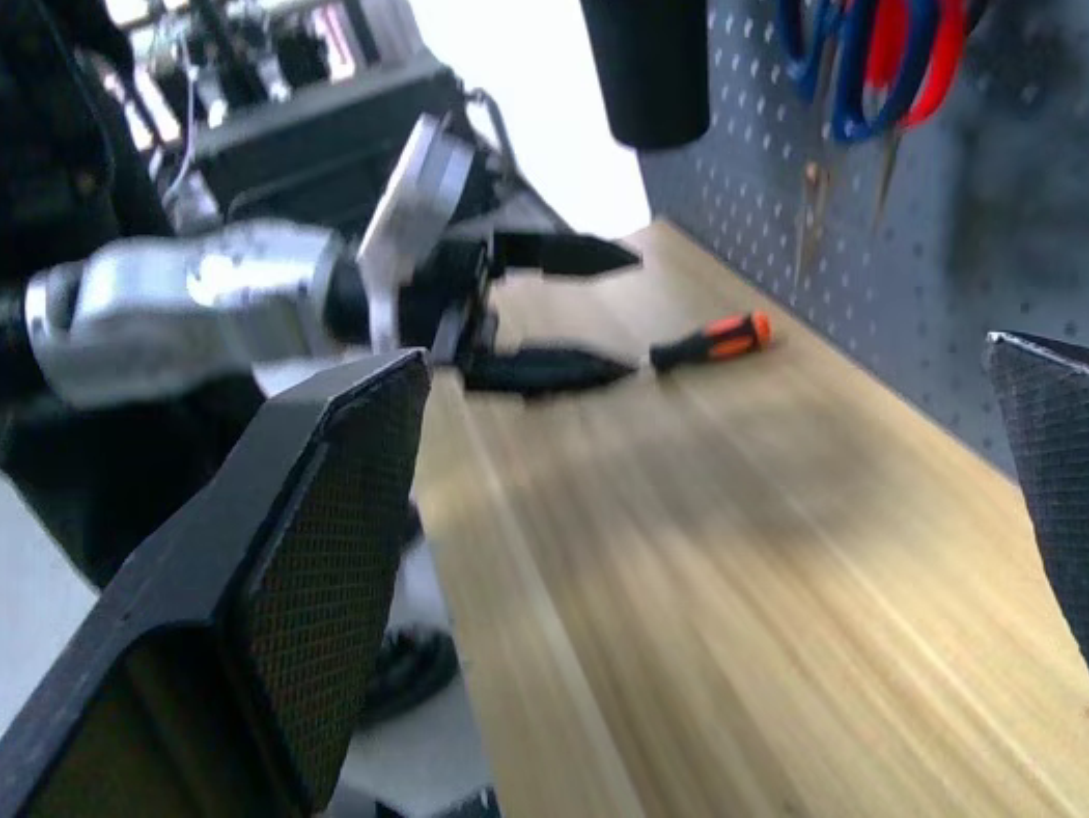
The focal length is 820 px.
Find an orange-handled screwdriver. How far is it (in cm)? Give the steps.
Location: (737, 335)
Endpoints: (650, 360), (770, 326)
Span in pixels = sqrt((770 - 650)**2 + (360 - 326)**2) = 125 px
Actual span ~ 8.6 cm
Depth = focal length * actual span / span in pixels = 820 * 8.6 / 125 = 56.4 cm
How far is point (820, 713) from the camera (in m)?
0.341
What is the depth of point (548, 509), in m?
0.491
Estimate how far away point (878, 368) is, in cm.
50.3
